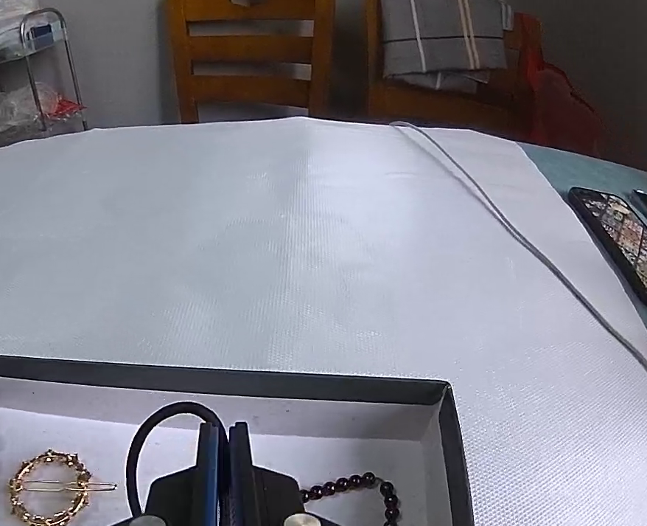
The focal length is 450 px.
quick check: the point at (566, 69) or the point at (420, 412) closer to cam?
the point at (420, 412)
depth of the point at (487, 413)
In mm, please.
205 mm
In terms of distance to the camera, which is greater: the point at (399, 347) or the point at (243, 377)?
the point at (399, 347)
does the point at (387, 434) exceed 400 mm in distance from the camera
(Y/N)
N
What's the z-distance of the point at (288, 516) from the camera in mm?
78 mm
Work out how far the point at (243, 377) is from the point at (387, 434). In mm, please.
70 mm
